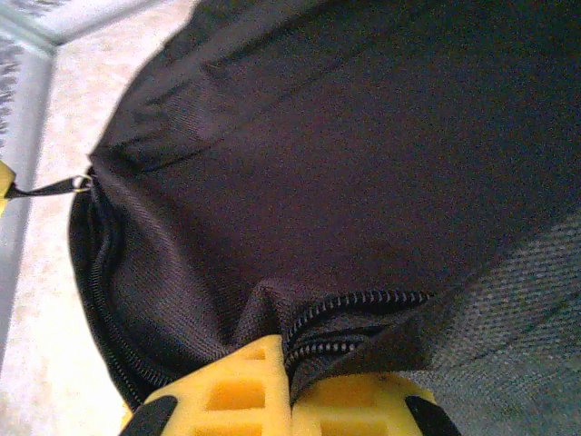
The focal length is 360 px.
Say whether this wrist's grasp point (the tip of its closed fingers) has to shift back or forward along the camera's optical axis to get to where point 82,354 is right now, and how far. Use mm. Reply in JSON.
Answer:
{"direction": "forward", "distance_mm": 387}

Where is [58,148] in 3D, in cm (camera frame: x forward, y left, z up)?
(59.2, 38.9, 12.3)

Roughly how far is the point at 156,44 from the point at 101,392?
1.595 ft

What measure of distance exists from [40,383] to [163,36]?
534mm

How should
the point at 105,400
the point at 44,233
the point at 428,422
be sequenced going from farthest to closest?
the point at 44,233 > the point at 105,400 > the point at 428,422

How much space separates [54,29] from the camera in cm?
64.6

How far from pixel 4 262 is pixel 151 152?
1.880 feet

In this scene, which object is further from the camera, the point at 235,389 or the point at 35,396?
the point at 35,396

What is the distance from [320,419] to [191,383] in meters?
0.03

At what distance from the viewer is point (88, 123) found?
0.56 metres

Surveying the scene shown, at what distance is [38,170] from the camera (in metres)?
0.61

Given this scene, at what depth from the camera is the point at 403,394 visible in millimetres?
64

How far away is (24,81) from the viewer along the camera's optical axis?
64.4 cm

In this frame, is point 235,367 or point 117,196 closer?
point 235,367

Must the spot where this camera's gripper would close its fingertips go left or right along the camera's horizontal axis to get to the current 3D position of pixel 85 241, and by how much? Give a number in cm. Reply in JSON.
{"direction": "left", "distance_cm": 11.3}

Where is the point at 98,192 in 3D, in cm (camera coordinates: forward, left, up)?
(20.3, 11.0, 1.7)

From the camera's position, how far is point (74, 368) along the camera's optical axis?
0.48 m

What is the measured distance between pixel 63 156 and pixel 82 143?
0.05m

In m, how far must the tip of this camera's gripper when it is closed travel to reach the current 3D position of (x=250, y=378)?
0.02

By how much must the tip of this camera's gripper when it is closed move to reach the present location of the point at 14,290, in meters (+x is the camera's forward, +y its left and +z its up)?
(0.494, 0.461, -0.078)

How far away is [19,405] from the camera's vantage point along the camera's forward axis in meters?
0.53

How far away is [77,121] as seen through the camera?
58.0 cm

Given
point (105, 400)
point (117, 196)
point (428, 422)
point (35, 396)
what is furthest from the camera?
point (35, 396)

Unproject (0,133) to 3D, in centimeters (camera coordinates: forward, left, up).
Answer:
(61.2, 50.3, 15.4)

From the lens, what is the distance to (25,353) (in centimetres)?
53.9

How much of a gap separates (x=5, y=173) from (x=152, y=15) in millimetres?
450

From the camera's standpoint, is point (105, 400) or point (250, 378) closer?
point (250, 378)
